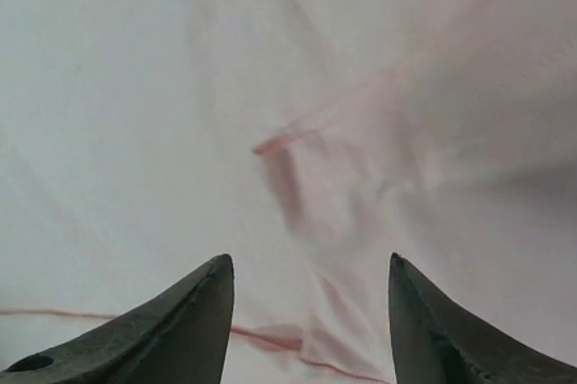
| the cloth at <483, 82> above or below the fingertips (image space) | above |
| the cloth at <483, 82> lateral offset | right: 5.4 centimeters |
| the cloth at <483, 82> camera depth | 16.8 centimeters |
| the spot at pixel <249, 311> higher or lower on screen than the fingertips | lower |
